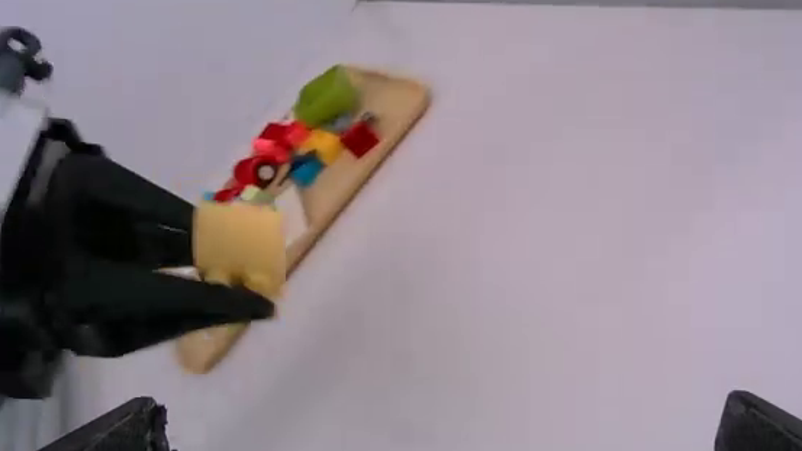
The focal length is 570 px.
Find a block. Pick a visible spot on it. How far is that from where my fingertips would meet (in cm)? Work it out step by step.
Where the fingertips would meet: pixel (442, 426), depth ≈ 9.5 cm
Block: pixel (328, 96), depth ≈ 65.1 cm
Forward = object depth - fingertip depth = 65.1 - 9.5 = 55.6 cm
Right of the fingertips ≈ -12.6 cm
Down from the fingertips ≈ -17.4 cm
Straight-line distance = sqrt(forward^2 + right^2 + down^2) = sqrt(55.6^2 + (-12.6)^2 + (-17.4)^2) = 59.6 cm
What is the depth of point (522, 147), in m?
0.467
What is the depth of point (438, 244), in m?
0.458
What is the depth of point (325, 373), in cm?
44.8
